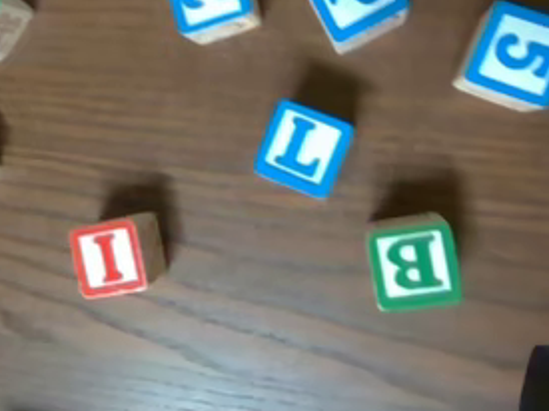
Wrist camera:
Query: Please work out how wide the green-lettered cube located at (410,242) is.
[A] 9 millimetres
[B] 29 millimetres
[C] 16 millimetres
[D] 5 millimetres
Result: B
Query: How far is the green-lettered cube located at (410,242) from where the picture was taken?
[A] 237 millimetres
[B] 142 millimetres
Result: A
